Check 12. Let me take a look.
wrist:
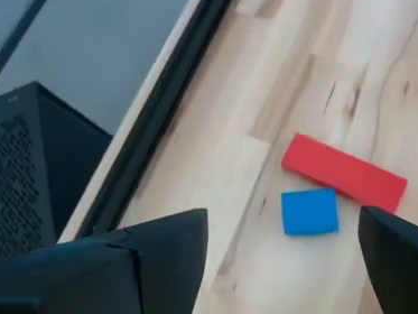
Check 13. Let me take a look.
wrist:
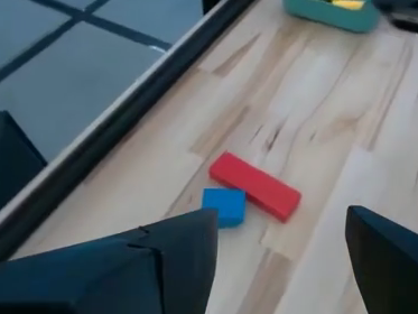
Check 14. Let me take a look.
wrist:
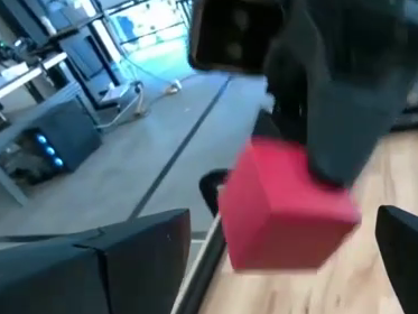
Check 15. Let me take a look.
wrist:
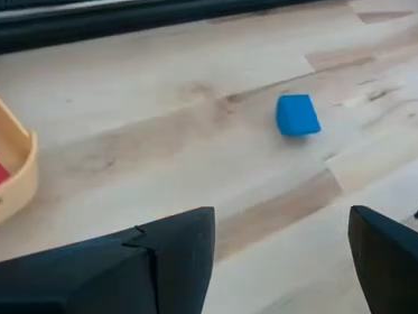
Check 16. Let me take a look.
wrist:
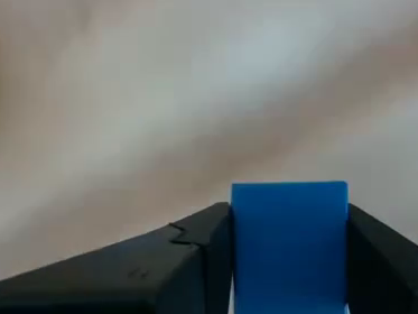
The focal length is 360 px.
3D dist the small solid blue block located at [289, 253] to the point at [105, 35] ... 0.130 metres.
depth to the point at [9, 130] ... 0.184 metres.
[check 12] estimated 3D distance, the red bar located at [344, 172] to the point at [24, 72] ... 1.699 metres.
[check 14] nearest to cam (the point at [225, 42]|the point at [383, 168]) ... The point at [225, 42].
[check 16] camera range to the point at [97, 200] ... 0.176 metres.
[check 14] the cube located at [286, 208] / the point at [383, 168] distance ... 0.528 metres.
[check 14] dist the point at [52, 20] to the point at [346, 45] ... 4.752 metres.
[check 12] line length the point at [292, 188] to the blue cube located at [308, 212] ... 0.034 metres.
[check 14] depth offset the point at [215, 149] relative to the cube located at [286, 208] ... 2.672 metres.
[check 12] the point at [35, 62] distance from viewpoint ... 1.665 metres.
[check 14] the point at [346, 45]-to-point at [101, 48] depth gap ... 4.674 metres.
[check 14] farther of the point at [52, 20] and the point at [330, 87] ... The point at [52, 20].
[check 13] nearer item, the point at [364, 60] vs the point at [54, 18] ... The point at [364, 60].
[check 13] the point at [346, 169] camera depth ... 0.364 metres.
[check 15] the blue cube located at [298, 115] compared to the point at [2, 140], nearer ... The point at [2, 140].
